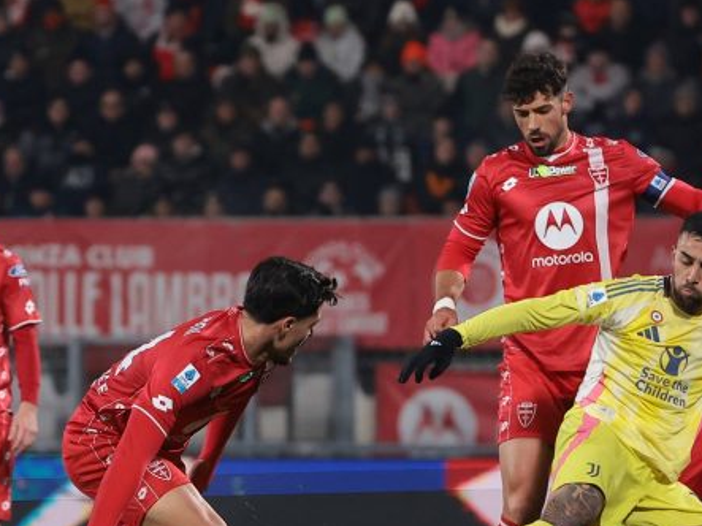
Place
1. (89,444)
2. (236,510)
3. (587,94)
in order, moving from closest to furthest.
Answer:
(89,444) < (236,510) < (587,94)

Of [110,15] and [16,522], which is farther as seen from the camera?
[110,15]

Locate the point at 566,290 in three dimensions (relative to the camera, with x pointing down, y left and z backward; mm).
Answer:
(104, -807, -18081)

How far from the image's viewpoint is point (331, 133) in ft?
134

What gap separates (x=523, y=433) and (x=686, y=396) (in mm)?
1280

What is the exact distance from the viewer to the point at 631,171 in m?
19.7

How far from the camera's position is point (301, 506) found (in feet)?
114

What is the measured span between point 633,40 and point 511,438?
21992 millimetres

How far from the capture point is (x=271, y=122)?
4085 centimetres

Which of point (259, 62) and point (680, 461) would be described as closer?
point (680, 461)

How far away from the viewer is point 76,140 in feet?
138

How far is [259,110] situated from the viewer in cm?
4173

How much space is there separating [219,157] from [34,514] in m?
6.87

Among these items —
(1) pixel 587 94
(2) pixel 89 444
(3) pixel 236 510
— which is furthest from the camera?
(1) pixel 587 94

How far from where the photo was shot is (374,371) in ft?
115

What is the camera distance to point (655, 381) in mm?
18209

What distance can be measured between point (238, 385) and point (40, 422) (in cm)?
1831

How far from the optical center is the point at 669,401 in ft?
59.9

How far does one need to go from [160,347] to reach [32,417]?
6056 mm

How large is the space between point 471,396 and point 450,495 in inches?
53.2

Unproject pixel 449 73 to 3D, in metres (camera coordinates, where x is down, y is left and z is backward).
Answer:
(-1.64, -0.85, -41.95)

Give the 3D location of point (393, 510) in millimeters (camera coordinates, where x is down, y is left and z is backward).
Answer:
(1767, -305, -34371)

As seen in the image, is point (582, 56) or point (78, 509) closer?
point (78, 509)
